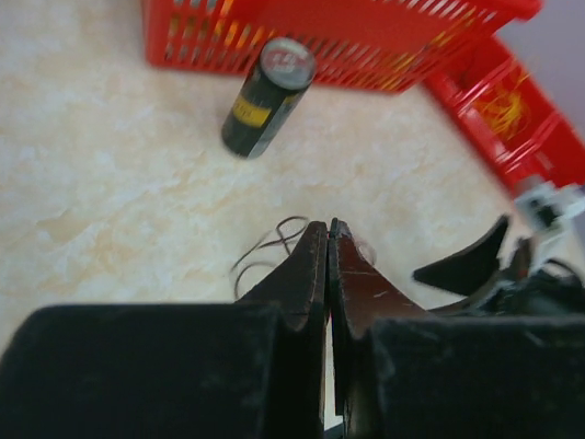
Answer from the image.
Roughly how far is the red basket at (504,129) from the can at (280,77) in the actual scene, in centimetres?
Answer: Around 49.9 centimetres.
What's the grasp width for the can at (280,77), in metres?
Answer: Around 0.051 metres.
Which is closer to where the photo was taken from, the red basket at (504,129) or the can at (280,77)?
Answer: The can.
